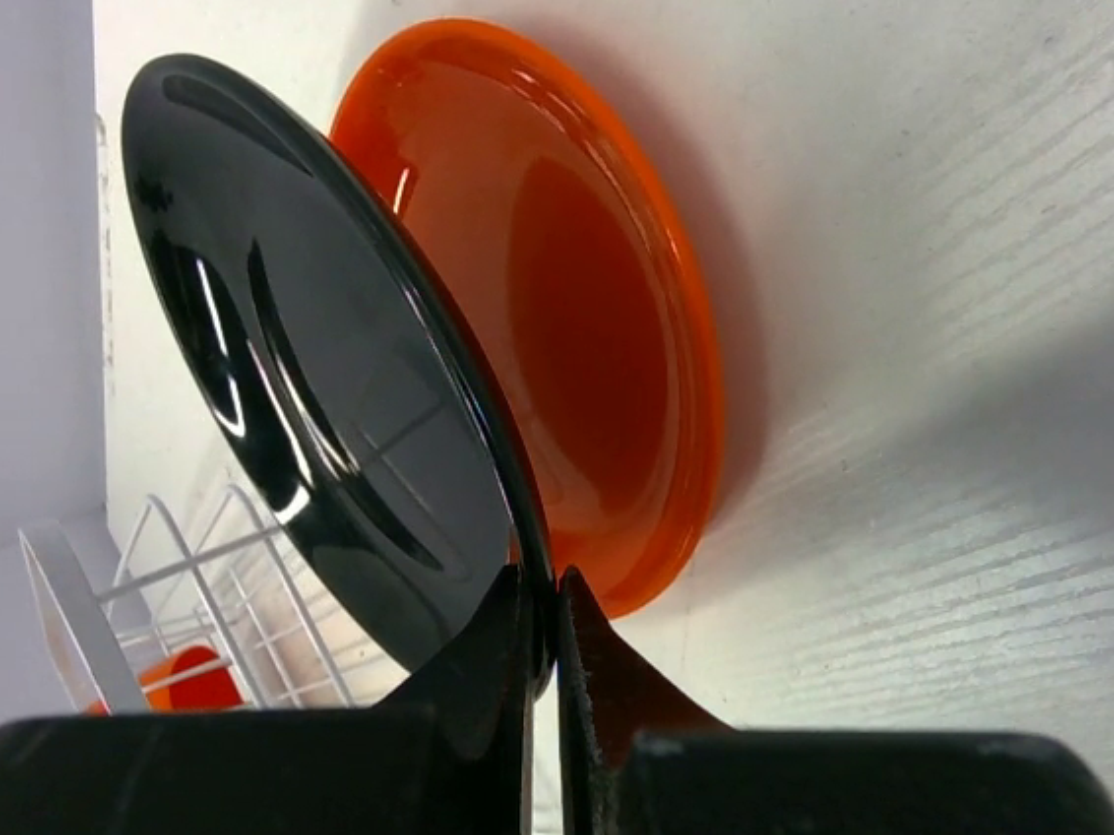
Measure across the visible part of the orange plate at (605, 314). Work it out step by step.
Real size: about 12.7 cm
Opposite edges: (423, 23), (696, 538)
Size in the image = sqrt((696 - 423)^2 + (538 - 23)^2) = 583 px
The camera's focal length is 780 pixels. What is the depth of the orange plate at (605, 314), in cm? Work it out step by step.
Depth = focal length * real size / size in the image = 780 * 12.7 / 583 = 17.0 cm
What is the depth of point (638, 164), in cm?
14.0
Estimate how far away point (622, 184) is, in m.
0.148
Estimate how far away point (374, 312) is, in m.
0.158
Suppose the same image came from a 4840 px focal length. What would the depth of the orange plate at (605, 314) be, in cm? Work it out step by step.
Depth = focal length * real size / size in the image = 4840 * 12.7 / 583 = 105.4 cm
